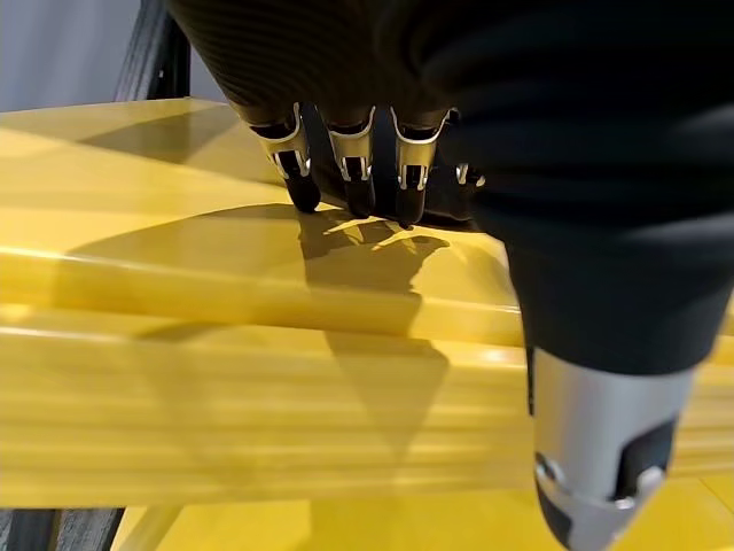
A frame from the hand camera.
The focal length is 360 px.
Seen from the camera, which is farther off, the surface at (x=311, y=235) or the surface at (x=103, y=490)? -> The surface at (x=311, y=235)
Which of the two, the surface at (x=159, y=293) or the surface at (x=68, y=198), is further from the camera? -> The surface at (x=68, y=198)
Need depth of the surface at (x=377, y=466) from the camera. -> 11.9 centimeters
Could you tell me how far apart the surface at (x=103, y=490) and the surface at (x=159, y=293) really are? -> 6.1 centimeters
